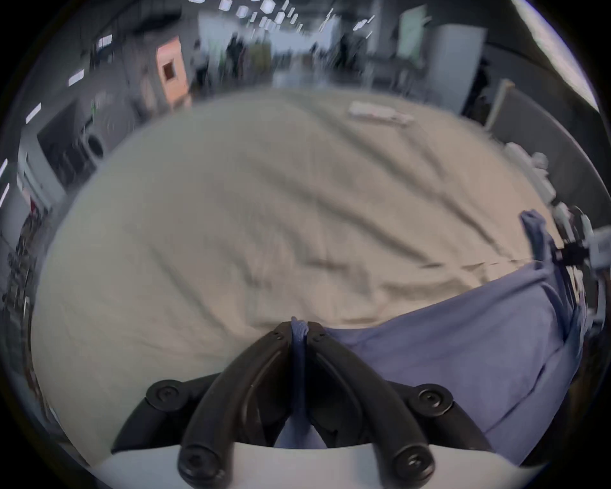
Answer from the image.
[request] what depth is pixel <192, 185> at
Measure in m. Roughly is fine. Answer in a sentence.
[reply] From where the picture was taken, pixel <192, 185> is about 0.21 m away.
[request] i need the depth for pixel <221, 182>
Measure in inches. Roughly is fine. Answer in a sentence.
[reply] The z-distance from the camera to pixel <221, 182> is 8 in.
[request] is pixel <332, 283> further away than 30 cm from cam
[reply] no
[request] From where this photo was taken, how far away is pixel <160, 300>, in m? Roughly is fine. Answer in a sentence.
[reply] Pixel <160, 300> has a depth from the camera of 0.13 m.
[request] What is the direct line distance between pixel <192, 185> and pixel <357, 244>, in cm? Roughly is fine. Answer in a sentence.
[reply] The Euclidean distance from pixel <192, 185> to pixel <357, 244> measures 22 cm.
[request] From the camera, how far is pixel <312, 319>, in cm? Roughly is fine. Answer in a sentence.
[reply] Pixel <312, 319> is at a depth of 13 cm.
